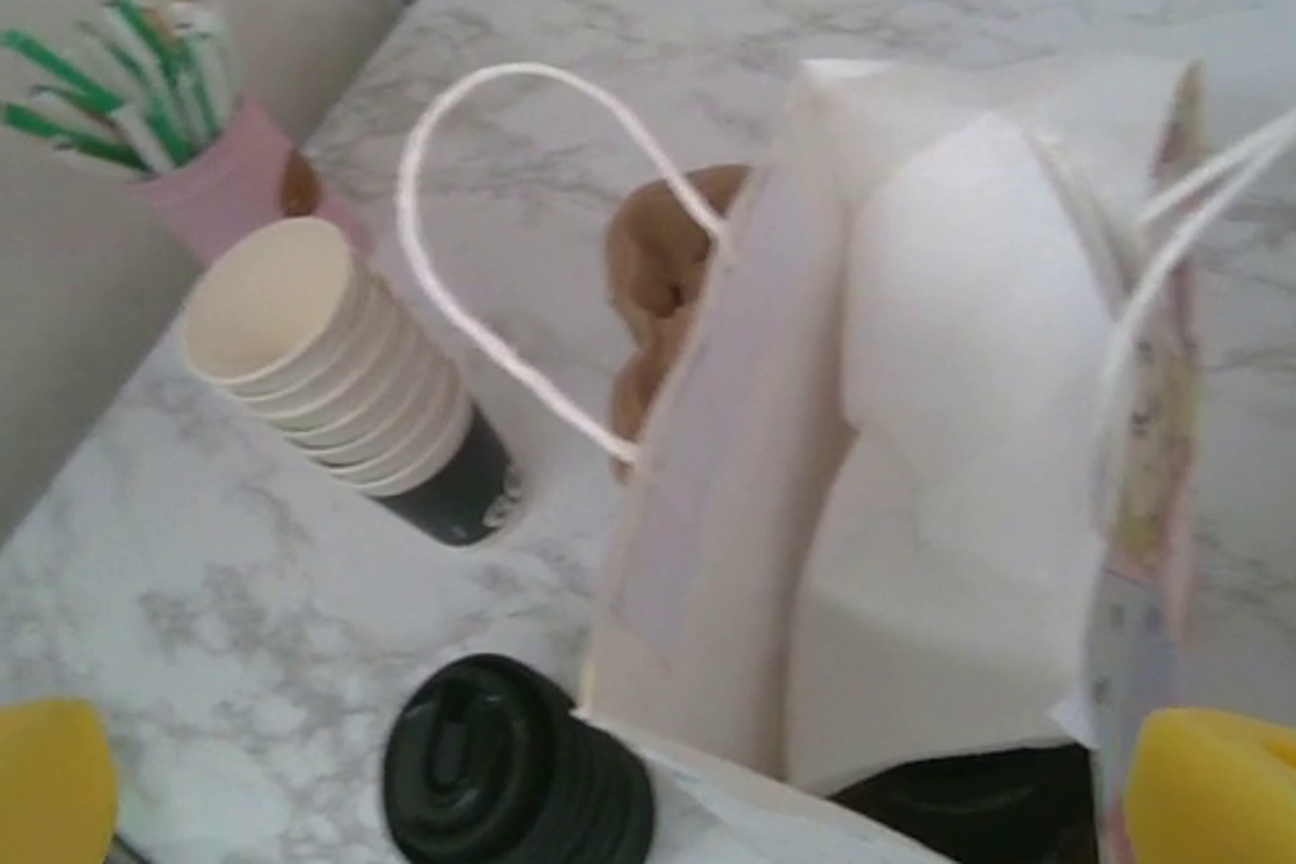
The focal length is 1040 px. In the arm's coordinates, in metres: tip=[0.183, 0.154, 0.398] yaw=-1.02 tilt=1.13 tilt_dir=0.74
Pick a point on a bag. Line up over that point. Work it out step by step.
Bag: pixel (904, 428)
Spot straight below the gripper: below the image
Offset right in the image: about 0.019 m
Offset up in the image: about 0.166 m
Image right, in the arm's axes = (cos(yaw), sin(yaw)) = (cos(-1.02), sin(-1.02)) = (0.523, -0.852)
Image up, in the arm's axes = (-sin(yaw), cos(yaw)) = (0.852, 0.523)
Move = offset right * image right + offset up * image up = 0.019 * (0.523, -0.852) + 0.166 * (0.852, 0.523) = (0.151, 0.071) m
New position = tip + move = (0.183, 0.154) + (0.151, 0.071) = (0.334, 0.225) m
Length of the move = sqrt(0.151^2 + 0.071^2) = 0.167 m
Lined up already (within 0.02 m)? 0.167 >= 0.02, so no
